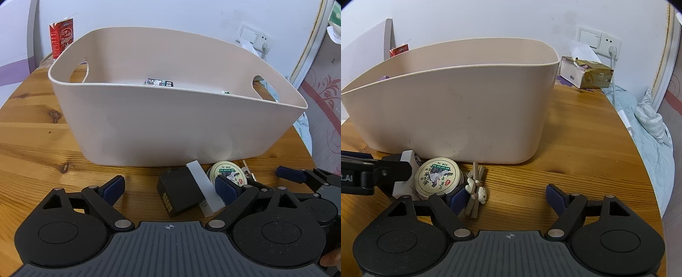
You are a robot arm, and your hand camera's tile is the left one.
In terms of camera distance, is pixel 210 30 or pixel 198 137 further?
pixel 210 30

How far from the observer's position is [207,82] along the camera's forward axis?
1.031 feet

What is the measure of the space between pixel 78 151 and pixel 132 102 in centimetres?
13.5

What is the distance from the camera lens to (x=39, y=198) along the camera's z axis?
12.9cm

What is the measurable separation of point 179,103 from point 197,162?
86 millimetres

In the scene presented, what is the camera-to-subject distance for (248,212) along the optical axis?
76mm

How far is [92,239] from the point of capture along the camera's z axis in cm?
4.7

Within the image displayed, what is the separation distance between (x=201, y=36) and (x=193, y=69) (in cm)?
7.0

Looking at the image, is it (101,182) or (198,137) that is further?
(101,182)

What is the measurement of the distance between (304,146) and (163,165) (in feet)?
1.171

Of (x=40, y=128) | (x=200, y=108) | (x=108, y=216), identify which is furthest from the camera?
(x=40, y=128)

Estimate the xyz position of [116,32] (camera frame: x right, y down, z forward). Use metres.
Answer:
(-0.088, -0.176, 0.207)

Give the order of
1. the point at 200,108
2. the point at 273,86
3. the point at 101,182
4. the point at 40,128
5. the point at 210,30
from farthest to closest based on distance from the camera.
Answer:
the point at 210,30 > the point at 273,86 > the point at 40,128 > the point at 101,182 > the point at 200,108

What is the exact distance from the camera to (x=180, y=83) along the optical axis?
308 mm

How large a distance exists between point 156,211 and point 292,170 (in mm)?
204

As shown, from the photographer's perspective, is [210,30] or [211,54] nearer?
[211,54]

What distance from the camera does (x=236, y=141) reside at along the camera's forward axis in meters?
0.156

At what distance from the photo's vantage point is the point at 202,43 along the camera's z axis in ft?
0.824

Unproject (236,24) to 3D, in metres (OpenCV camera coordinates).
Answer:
(0.250, -0.432, 0.443)

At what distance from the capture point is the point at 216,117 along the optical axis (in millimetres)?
117

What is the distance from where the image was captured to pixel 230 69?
0.291 m

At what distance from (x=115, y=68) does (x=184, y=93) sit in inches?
8.70

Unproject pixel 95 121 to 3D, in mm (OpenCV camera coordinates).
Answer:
(-55, -13, 107)
